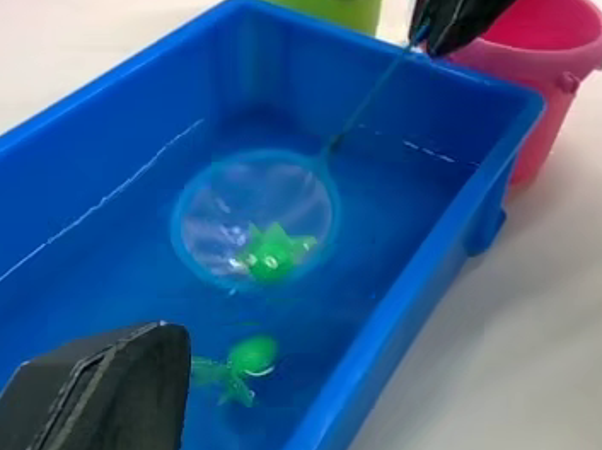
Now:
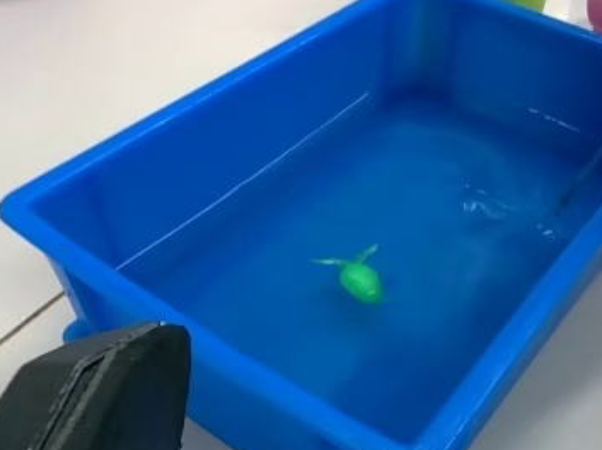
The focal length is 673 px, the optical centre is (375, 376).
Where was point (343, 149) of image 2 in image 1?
[177, 180]
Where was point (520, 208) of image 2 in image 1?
[363, 231]
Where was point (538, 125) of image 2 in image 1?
[375, 145]
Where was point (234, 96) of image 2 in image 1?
[42, 136]
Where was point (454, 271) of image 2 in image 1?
[298, 303]
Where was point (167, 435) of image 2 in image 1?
on the gripper
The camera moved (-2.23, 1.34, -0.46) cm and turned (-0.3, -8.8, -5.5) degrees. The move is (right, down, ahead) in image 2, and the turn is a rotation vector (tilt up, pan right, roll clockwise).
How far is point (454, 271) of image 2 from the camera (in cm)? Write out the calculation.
In image 1: (298, 303)
Lens distortion: small
Corrected for the turn = (298, 303) rotated by (0.3, 8.8, 5.5) degrees = (409, 298)
Shift in x = 409 - 454 = -45 px
Pixels from centre = 409 - 375 = 34 px
Depth = (focal length * move right - pixels from centre * move ahead) / shift = (673 * (-2.23) - 34 * (-0.46)) / (-45) = (-1500.79 - (-15.64)) / (-45) = -1485.15 / (-45) = 33.0 cm
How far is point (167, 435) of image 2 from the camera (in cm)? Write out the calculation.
In image 1: it moves with the camera, so can't triangulate
Depth ~ 8.6 cm
